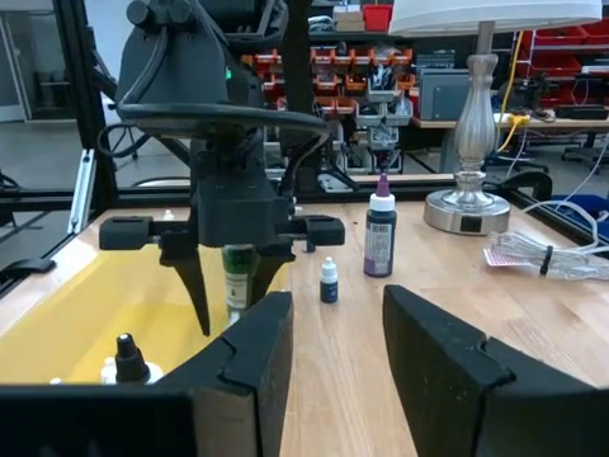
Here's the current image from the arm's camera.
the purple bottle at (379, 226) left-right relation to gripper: right
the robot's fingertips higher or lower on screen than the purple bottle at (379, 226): lower
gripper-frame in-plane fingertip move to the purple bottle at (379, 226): right: 79 millimeters, down: 102 millimeters
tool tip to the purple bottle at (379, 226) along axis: 336 millimeters
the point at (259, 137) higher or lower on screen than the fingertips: higher
